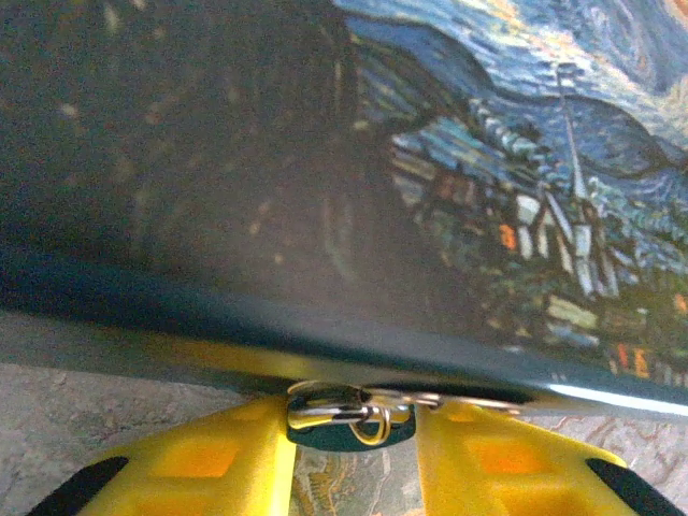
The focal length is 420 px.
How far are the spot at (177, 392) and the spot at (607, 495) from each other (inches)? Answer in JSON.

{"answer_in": 3.1}

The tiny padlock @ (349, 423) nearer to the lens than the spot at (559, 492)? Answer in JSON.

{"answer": false}

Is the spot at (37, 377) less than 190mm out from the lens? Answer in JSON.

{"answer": true}

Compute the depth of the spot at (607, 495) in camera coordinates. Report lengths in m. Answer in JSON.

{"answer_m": 0.054}

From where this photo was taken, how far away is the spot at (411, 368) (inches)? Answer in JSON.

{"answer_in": 2.5}

